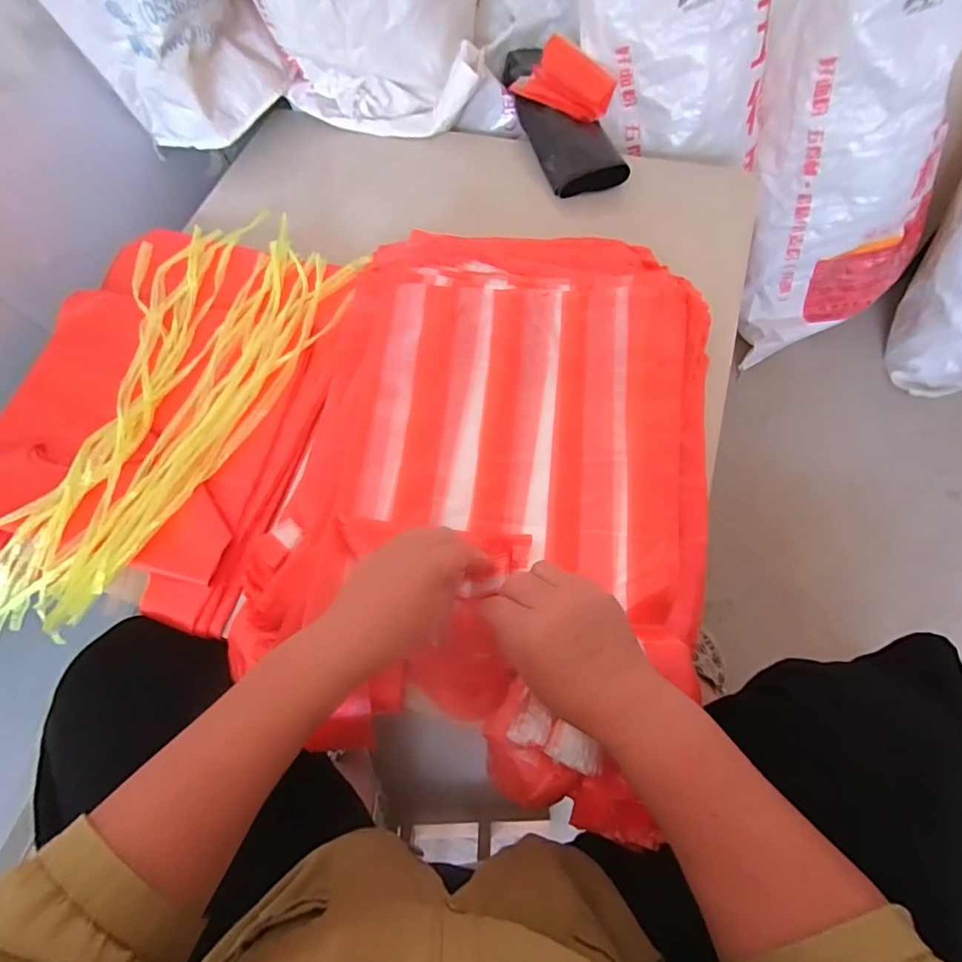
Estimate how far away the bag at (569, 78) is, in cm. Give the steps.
Edge pixels: (536, 65), (603, 116)
Actual size ~ 12.4 cm
Size in pixels = sqrt((603 - 536)**2 + (116 - 65)**2) = 84 px
Focal length ~ 480 px
Depth = focal length * actual size / size in pixels = 480 * 12.4 / 84 = 70.9 cm
